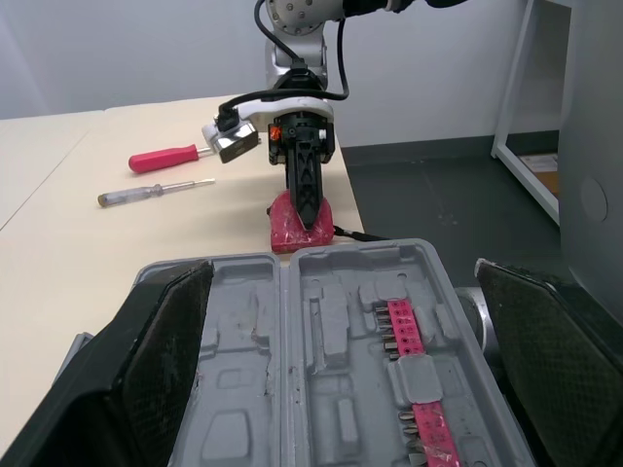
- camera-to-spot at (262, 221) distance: 39.0 cm
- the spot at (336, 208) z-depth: 39.1 cm
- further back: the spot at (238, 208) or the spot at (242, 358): the spot at (238, 208)
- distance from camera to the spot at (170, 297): 7.3 cm
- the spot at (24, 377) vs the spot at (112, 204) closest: the spot at (24, 377)
